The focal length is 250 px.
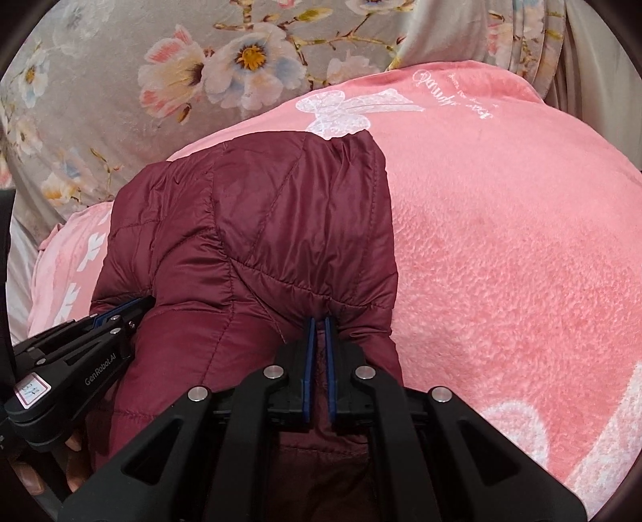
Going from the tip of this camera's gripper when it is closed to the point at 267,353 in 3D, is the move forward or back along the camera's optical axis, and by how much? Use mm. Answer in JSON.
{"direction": "back", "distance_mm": 24}

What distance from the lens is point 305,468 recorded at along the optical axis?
7.0 centimetres

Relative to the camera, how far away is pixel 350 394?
6.9 centimetres

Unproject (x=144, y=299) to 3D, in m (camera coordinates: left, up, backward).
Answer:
(0.126, -0.028, -0.142)

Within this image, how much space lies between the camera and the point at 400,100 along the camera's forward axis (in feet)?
1.27

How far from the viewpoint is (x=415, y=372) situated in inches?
4.12

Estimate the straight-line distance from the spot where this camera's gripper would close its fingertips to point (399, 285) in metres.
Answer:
0.05

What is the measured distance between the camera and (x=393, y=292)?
0.404ft

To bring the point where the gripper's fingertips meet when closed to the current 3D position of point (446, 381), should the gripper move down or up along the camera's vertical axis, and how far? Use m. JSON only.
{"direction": "down", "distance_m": 0.021}

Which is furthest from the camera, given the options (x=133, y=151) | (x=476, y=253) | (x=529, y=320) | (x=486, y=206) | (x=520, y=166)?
(x=133, y=151)

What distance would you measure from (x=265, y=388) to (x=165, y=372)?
0.194 ft

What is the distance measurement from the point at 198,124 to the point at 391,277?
22.47 inches

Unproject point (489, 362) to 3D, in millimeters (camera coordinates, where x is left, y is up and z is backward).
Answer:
(-83, -50, -92)

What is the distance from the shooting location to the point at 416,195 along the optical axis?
0.19 m

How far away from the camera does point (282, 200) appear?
0.381 feet

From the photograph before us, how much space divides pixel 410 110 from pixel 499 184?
22.2cm

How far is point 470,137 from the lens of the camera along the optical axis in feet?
0.76

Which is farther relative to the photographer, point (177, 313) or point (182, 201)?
point (182, 201)

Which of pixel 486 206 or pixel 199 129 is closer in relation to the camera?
pixel 486 206

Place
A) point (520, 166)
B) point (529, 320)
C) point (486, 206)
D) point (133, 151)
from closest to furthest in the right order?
point (529, 320)
point (486, 206)
point (520, 166)
point (133, 151)

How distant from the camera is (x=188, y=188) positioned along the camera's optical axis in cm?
14.9

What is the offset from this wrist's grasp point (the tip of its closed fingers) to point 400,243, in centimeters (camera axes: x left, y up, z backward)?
(-5.3, 4.8, -3.2)

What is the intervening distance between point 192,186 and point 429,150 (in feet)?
0.76

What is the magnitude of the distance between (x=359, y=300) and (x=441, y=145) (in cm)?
22.2

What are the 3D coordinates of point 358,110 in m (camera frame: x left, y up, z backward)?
(-0.065, 0.258, -0.365)

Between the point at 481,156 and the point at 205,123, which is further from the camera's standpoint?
the point at 205,123

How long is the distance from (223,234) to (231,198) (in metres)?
0.02
